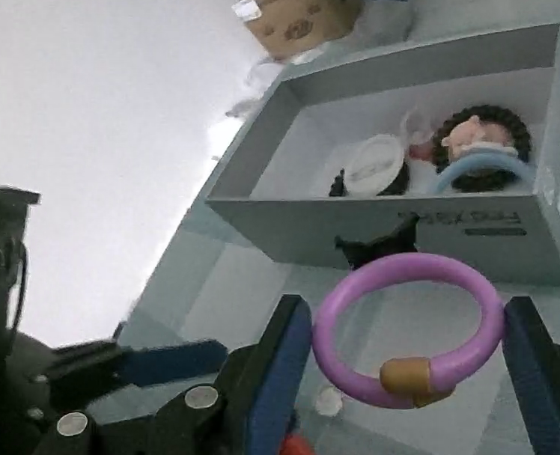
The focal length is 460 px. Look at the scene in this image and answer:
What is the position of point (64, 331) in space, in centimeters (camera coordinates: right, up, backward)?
(-53.8, -25.2, -102.2)

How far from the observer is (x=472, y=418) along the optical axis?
15.4 cm

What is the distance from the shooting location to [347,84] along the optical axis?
0.259m

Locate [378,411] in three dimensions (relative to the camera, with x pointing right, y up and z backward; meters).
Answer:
(0.038, -0.079, -0.184)

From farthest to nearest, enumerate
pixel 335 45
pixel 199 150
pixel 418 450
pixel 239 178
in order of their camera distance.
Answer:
pixel 199 150, pixel 335 45, pixel 239 178, pixel 418 450

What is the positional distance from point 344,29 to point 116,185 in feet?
2.257

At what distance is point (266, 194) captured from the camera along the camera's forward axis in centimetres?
28.1

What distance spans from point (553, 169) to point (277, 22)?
3.690 feet

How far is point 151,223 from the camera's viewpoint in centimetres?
115.3

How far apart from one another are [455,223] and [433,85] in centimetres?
10.5

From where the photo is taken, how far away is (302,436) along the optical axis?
0.201 metres

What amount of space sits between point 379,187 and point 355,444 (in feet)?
0.444

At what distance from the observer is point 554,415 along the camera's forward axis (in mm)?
65

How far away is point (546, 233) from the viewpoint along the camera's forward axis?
0.432 ft

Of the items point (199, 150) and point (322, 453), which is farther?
point (199, 150)

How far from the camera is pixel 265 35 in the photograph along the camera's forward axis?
1.176 meters

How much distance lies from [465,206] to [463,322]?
0.063 m

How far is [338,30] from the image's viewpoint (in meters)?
1.090

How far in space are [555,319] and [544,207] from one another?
5.7cm

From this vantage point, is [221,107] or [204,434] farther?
[221,107]

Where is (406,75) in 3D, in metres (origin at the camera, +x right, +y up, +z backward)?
(0.066, 0.081, -0.230)

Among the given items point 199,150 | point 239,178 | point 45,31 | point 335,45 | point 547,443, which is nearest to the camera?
point 547,443
